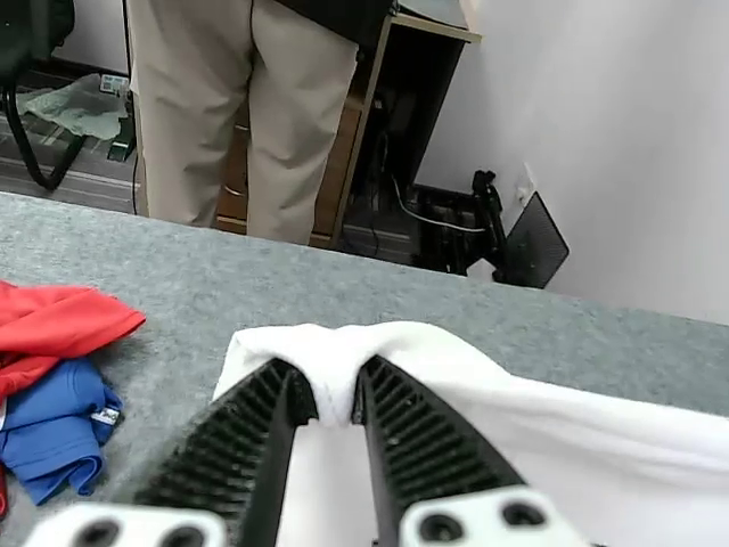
Of the surface at column 611, row 122 and the surface at column 466, row 245, the camera is closer to the surface at column 611, row 122.
Of the two, the surface at column 609, row 24 and the surface at column 82, row 27, the one nearest the camera is the surface at column 609, row 24.
Between the surface at column 107, row 230 and the surface at column 595, row 365, the one more in the foreground is the surface at column 595, row 365.
The estimated depth of the surface at column 265, row 258 from the camera is 66 centimeters.
